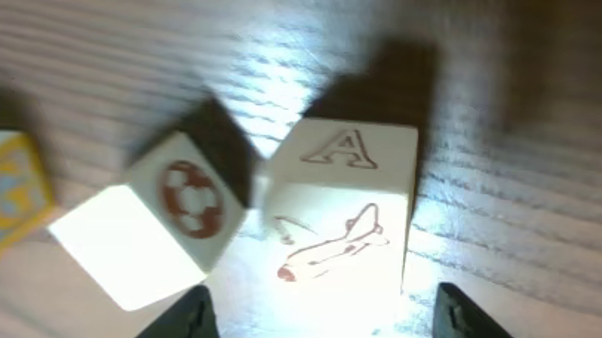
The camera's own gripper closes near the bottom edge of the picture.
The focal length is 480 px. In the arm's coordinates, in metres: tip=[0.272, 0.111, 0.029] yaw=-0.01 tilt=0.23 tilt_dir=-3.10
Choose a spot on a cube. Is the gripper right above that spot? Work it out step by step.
Cube: at (343, 162)
Going straight down, the gripper lands at: (327, 291)
Offset right in the picture ≈ 0.001 m
Offset up in the picture ≈ 0.027 m
Picture right, in the arm's axes = (cos(yaw), sin(yaw)) = (cos(-0.01), sin(-0.01)) = (1.000, -0.010)
Picture up, in the arm's axes = (-sin(yaw), cos(yaw)) = (0.010, 1.000)
Move = offset right × picture right + offset up × picture up = 0.001 × (1.000, -0.010) + 0.027 × (0.010, 1.000) = (0.001, 0.027) m
Target = tip + move = (0.272, 0.111) + (0.001, 0.027) = (0.273, 0.138) m
Length of the move = √(0.001² + 0.027²) = 0.027 m
Lined up (within 0.02 m)? 0.027 ≥ 0.02, so no
